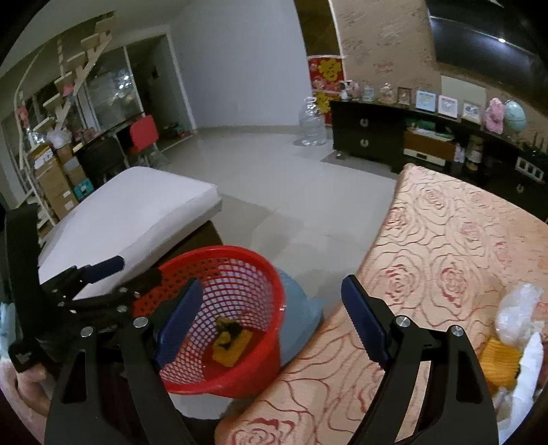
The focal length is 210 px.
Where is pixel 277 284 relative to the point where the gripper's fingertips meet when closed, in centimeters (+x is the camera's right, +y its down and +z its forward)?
(0.5, 2.6, 8.9)

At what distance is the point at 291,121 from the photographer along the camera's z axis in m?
2.019

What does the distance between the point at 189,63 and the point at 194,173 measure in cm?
209.3

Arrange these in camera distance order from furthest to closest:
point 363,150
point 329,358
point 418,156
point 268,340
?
point 363,150 → point 418,156 → point 329,358 → point 268,340

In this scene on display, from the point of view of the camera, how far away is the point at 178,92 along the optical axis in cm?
284.3

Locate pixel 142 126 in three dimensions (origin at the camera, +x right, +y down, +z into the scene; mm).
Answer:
(-1378, -1054, 1757)

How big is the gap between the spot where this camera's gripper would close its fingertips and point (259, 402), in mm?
164

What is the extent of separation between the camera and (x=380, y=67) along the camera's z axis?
1.105 metres

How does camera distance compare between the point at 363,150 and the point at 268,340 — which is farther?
the point at 363,150

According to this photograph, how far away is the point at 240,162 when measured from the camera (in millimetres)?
1733

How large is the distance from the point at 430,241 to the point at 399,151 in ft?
3.571

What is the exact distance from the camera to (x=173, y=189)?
546 mm

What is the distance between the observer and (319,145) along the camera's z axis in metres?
1.712

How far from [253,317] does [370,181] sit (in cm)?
110.9

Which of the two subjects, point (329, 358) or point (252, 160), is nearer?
point (329, 358)

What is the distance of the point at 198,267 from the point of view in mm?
304

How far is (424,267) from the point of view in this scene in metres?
0.256

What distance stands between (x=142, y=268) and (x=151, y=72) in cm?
462.0

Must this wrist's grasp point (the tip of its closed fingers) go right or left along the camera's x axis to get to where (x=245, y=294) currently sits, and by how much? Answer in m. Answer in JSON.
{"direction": "left", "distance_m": 0.044}

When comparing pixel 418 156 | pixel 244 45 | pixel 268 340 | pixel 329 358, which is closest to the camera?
pixel 268 340

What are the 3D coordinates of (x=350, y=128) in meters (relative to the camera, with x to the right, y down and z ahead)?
(0.516, -0.634, 1.217)

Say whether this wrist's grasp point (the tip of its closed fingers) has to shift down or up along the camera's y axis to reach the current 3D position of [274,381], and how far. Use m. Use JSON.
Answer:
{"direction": "down", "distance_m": 0.140}

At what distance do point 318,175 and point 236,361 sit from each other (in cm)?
121.7

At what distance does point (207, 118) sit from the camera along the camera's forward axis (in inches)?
113.47

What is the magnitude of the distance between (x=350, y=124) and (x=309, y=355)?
4.469 ft

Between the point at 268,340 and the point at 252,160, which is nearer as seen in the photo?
the point at 268,340

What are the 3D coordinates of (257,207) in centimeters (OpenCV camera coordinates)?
(-8.2, -10.2, 117.4)
